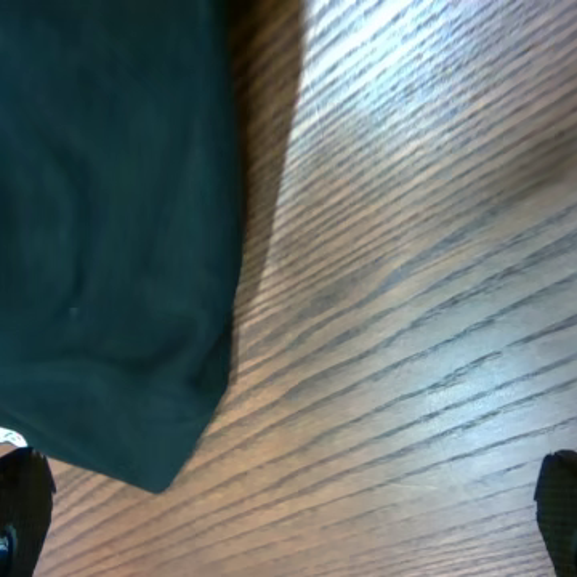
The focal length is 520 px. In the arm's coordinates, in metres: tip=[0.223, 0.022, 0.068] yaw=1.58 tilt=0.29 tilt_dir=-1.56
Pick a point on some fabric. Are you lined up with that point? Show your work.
Fabric: pixel (15, 175)
Spot straight below the gripper: (366, 295)
Error right in the image ≈ -0.120 m
Error up in the image ≈ 0.032 m
Image right, in the arm's axes = (cos(yaw), sin(yaw)) = (cos(1.58), sin(1.58)) = (-0.009, 1.000)
Image up, in the arm's axes = (-sin(yaw), cos(yaw)) = (-1.000, -0.009)
Move = error right × image right + error up × image up = -0.120 × (-0.009, 1.000) + 0.032 × (-1.000, -0.009) = (-0.031, -0.120) m
Goal = tip + move = (0.223, 0.022) + (-0.031, -0.120) = (0.192, -0.098) m
Distance to move = √((-0.031)² + (-0.120)²) = 0.124 m
Lined up (within 0.02 m)? 0.124 ≥ 0.02, so no
